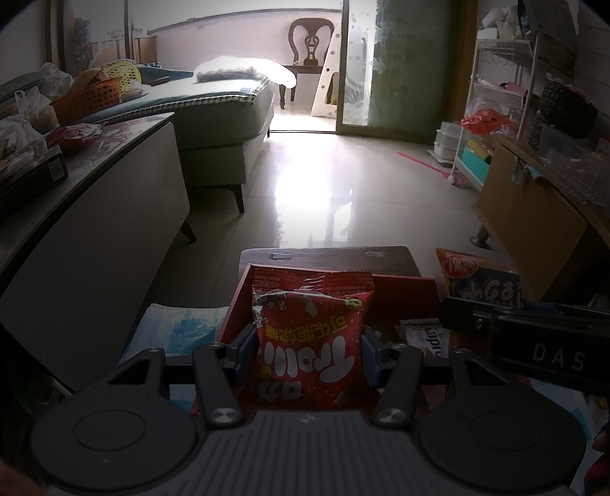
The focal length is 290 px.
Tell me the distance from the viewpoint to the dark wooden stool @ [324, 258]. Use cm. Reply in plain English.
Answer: The distance from the camera to the dark wooden stool @ [324, 258] comes out to 43.2 centimetres.
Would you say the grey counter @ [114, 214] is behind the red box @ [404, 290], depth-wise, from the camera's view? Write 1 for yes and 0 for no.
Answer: 1
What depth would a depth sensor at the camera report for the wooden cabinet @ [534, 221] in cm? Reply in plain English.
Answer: The estimated depth of the wooden cabinet @ [534, 221] from the camera is 52.2 centimetres.
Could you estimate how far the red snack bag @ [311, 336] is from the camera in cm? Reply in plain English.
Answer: The red snack bag @ [311, 336] is at a depth of 13.8 centimetres.
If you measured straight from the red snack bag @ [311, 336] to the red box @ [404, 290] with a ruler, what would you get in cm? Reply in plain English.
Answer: The red box @ [404, 290] lies at a distance from the red snack bag @ [311, 336] of about 19.7 centimetres.
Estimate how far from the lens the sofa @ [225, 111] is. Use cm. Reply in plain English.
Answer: The camera sees the sofa @ [225, 111] at a depth of 66.6 centimetres.
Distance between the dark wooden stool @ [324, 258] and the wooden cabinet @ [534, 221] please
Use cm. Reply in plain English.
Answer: The Euclidean distance from the dark wooden stool @ [324, 258] to the wooden cabinet @ [534, 221] measures 54.3 centimetres.
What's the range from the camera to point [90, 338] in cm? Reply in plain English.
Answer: The depth of point [90, 338] is 34.0 centimetres.
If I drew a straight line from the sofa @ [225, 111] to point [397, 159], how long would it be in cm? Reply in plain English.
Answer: The distance of the sofa @ [225, 111] from point [397, 159] is about 100.9 centimetres.
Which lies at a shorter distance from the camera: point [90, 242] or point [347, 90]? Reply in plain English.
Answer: Measured from the camera, the closer of point [90, 242] and point [347, 90] is point [90, 242].
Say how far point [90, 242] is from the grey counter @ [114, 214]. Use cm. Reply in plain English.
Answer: The distance separating point [90, 242] and the grey counter @ [114, 214] is roughly 8.2 centimetres.
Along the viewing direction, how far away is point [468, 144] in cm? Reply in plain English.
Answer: From the look of it, point [468, 144] is 98.2 centimetres from the camera.
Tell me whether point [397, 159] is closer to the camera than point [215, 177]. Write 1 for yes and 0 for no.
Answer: 0
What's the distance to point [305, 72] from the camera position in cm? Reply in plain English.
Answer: From the lens, point [305, 72] is about 207.6 centimetres away.
